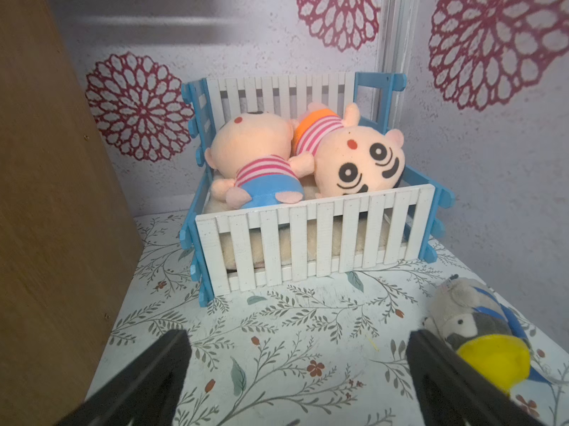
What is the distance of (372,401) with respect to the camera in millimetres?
191

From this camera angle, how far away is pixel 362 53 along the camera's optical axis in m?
0.450

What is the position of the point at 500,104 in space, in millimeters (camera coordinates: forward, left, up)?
(275, -264, 123)

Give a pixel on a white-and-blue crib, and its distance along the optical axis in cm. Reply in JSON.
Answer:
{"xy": [314, 236], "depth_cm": 28.0}

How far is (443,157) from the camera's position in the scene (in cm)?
37.0

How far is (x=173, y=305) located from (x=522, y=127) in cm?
44.6

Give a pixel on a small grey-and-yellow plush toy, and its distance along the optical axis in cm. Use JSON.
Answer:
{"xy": [484, 340], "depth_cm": 17.2}

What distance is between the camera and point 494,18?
0.883 feet

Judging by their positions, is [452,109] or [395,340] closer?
[395,340]

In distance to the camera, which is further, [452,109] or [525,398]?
[452,109]

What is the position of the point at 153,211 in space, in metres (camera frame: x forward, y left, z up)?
(0.518, 0.273, 0.003)

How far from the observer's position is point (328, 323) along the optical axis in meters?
0.251

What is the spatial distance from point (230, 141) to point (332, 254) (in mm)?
186

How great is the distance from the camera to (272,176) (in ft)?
0.924

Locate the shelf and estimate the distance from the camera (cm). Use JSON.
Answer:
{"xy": [25, 185], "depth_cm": 18.5}

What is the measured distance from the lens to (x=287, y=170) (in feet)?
0.967

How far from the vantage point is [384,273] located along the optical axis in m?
0.302

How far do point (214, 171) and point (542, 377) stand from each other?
0.420 m

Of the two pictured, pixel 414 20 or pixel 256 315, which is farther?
pixel 414 20

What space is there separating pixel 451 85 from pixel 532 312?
299mm
